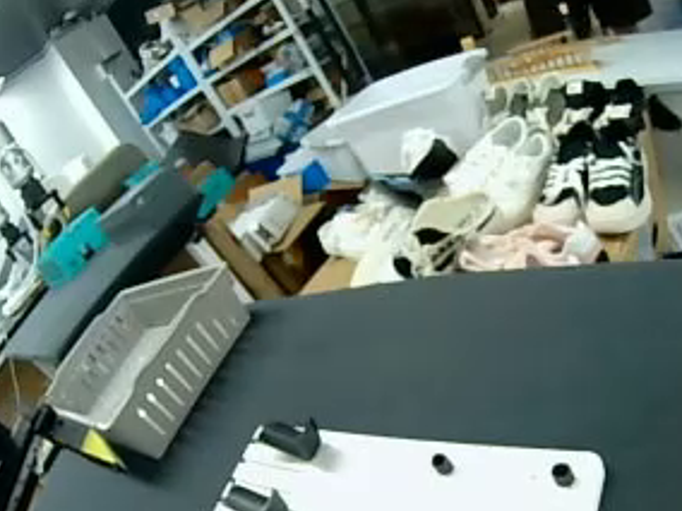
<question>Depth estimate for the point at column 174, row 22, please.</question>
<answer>around 3.838m</answer>
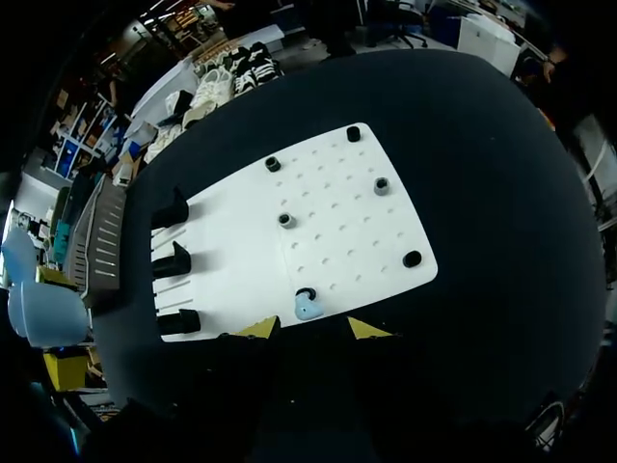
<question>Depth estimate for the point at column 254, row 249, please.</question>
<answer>around 0.170m</answer>
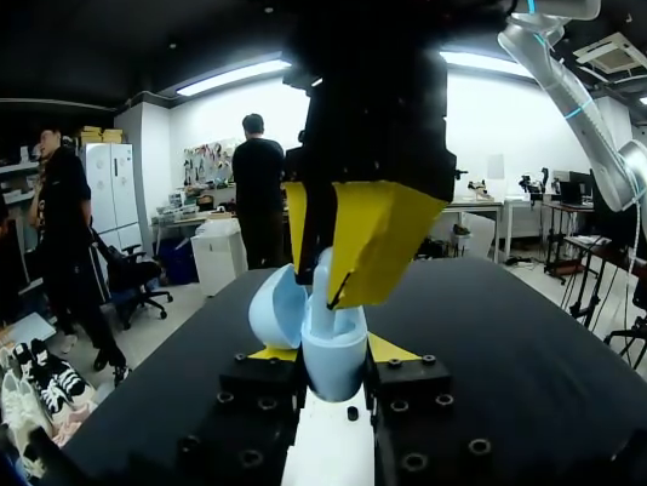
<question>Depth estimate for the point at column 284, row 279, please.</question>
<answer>around 0.098m</answer>
